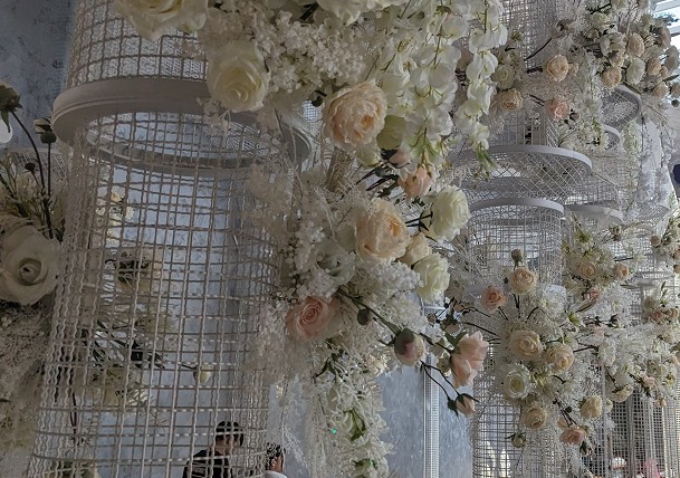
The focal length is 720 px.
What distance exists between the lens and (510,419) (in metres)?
3.49

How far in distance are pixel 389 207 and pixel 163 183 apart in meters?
0.43

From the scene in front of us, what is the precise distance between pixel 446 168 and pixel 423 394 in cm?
719

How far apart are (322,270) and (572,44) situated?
5.90ft

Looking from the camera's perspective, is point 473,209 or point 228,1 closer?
point 228,1

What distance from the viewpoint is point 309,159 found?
4.61ft

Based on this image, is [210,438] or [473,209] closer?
[210,438]

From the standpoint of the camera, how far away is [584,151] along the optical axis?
9.11 feet

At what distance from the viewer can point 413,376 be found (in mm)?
8135

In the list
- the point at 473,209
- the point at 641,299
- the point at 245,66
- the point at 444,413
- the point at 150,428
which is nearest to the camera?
the point at 245,66

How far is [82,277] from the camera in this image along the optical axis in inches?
49.1

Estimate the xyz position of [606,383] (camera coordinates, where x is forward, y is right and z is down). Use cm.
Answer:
(304, 115, 63)

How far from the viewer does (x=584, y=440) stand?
2.57 metres

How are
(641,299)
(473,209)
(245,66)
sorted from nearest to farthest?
(245,66), (473,209), (641,299)

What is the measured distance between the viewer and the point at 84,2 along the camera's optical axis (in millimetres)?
1323

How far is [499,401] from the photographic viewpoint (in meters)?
2.76

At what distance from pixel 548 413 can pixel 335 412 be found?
4.80ft

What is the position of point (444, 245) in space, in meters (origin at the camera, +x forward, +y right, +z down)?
(2.60, 0.38, 0.02)

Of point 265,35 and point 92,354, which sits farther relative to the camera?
point 92,354

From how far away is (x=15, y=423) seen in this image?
4.66 feet

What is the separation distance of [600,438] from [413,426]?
3.34 meters

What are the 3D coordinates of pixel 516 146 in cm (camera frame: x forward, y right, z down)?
(265, 67, -35)

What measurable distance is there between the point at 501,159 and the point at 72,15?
1.96m
